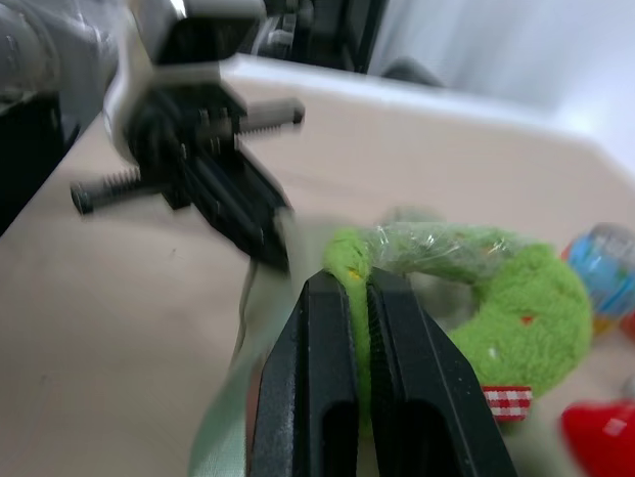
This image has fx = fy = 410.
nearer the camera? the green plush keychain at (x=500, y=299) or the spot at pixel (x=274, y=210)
the green plush keychain at (x=500, y=299)
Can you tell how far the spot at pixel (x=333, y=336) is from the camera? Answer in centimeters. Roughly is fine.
roughly 7 centimeters
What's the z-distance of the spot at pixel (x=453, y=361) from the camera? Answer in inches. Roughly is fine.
roughly 3 inches
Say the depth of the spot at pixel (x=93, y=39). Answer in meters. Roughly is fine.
roughly 0.21 meters
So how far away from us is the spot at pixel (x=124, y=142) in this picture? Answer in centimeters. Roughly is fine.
roughly 19 centimeters
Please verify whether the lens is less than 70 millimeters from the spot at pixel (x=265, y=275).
no
